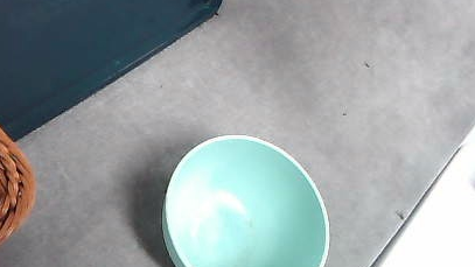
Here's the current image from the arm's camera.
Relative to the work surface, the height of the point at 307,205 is 0.04 m.
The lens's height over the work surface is 0.35 m.
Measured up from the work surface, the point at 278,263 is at 0.02 m.
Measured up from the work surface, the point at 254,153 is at 0.04 m.
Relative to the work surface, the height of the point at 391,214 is 0.00 m.
